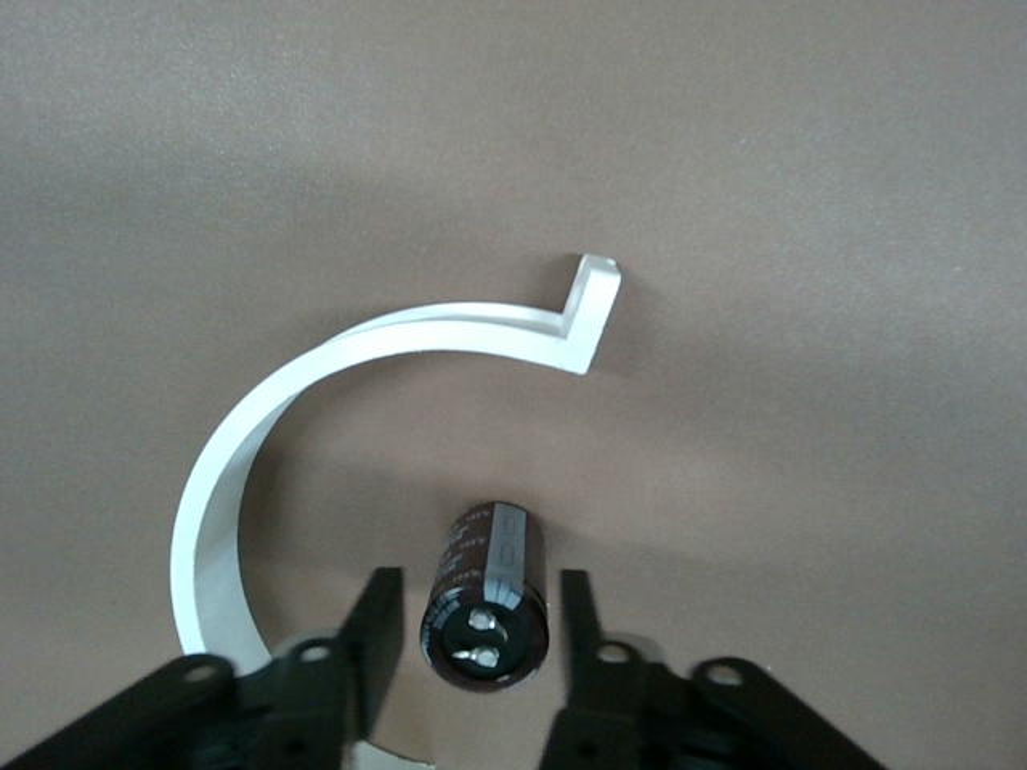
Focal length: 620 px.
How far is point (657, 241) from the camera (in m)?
0.161
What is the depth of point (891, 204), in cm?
15.6
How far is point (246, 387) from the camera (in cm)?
17.4
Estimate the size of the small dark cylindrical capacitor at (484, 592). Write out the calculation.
Physical size ≈ 5.0 cm
Endpoints: (484, 504), (484, 692)
Apparent size = 692 − 504 = 188 px
